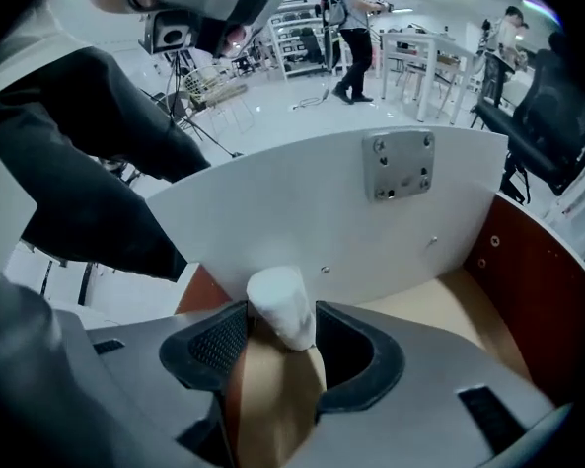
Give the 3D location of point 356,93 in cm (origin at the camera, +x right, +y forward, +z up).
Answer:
(73.4, 120.9, 154.6)

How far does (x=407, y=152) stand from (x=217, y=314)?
14.0cm

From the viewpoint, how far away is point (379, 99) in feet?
3.994

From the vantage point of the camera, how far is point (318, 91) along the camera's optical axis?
148.3 centimetres

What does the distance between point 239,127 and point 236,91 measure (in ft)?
4.616

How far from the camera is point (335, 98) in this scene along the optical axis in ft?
4.296

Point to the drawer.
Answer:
(366,232)

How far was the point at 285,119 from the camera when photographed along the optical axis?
118.2 centimetres

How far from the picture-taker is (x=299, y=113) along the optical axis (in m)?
1.213

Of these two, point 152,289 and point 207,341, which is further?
point 152,289

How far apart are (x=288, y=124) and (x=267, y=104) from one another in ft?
2.619

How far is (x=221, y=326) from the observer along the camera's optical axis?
6.5 cm

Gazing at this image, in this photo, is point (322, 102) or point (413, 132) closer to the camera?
point (413, 132)

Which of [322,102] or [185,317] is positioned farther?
[322,102]

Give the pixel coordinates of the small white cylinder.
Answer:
[279,304]

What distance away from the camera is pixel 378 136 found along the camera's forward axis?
64 millimetres

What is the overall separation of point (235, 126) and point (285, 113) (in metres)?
0.551

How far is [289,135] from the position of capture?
1.039 meters

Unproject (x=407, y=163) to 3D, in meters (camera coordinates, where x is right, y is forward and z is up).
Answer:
(0.068, 0.070, 0.040)
